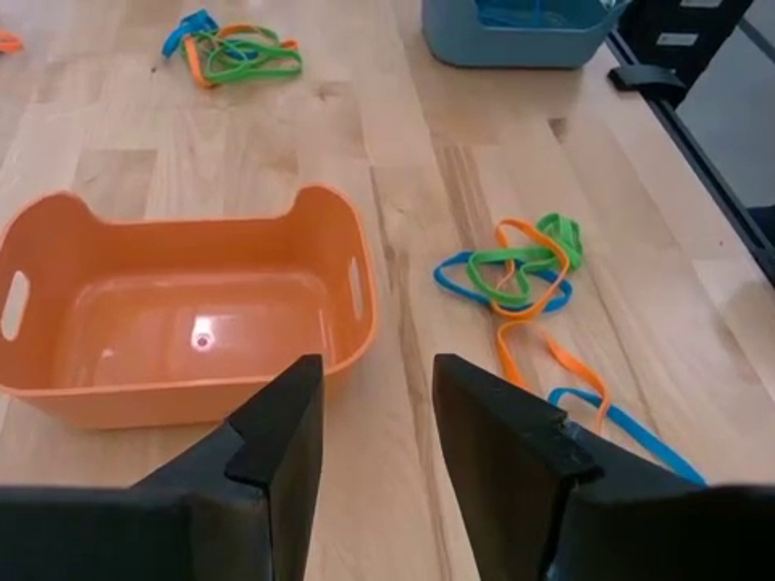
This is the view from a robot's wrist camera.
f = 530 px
tool tip to the orange basket at (173,315) = 7.2 in.
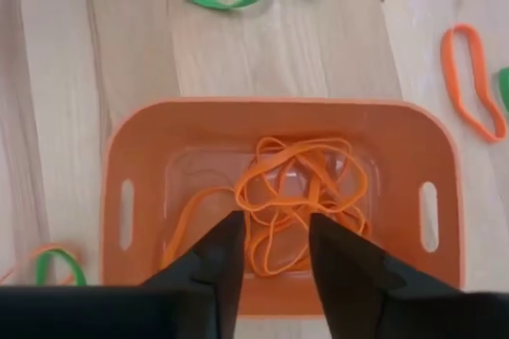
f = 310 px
tool tip to the orange basket at (137,141) = 3.2 in.
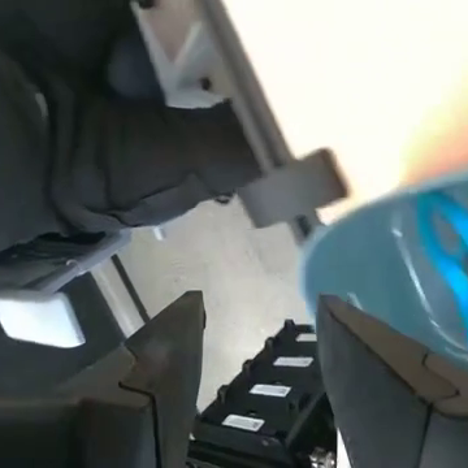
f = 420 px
tool tip to the teal basket at (377,286) = 3.1 in.
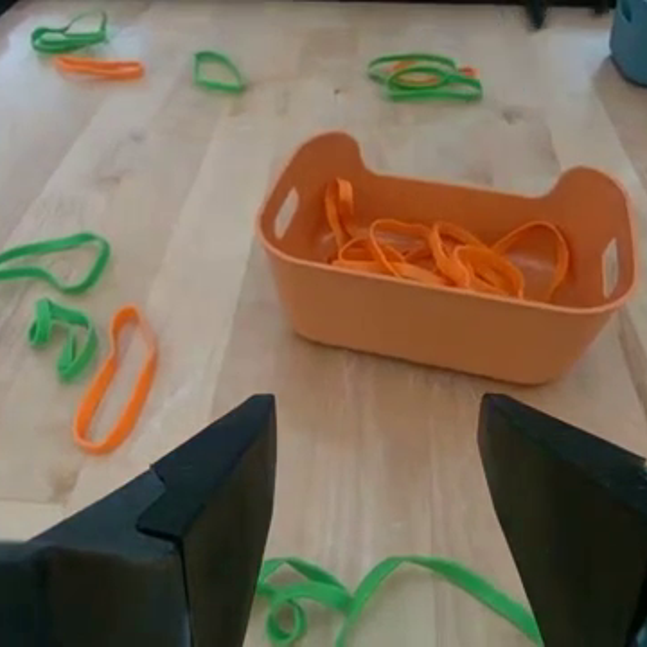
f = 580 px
tool tip to the orange basket at (446,270) = 7.0 in.
